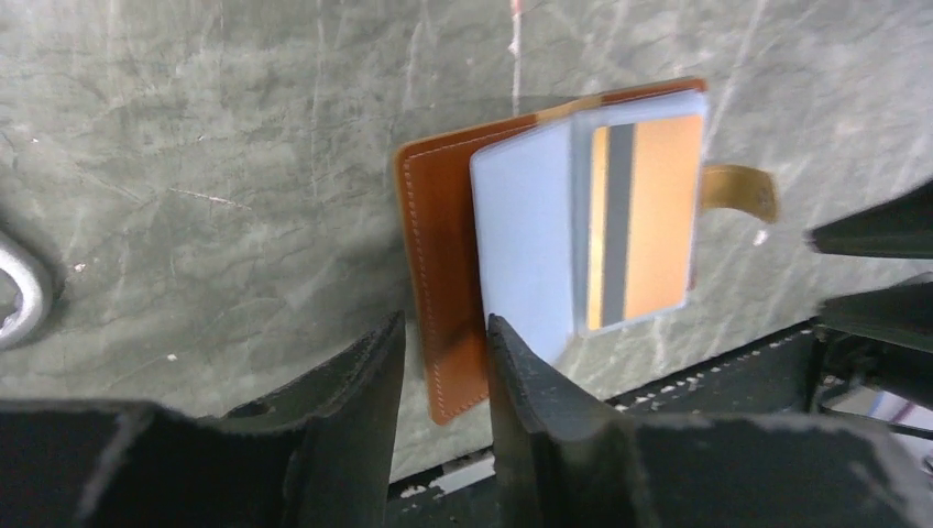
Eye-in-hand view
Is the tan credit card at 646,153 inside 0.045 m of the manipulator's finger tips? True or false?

false

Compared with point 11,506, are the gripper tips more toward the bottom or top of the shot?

top

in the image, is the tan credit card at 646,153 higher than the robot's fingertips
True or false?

true

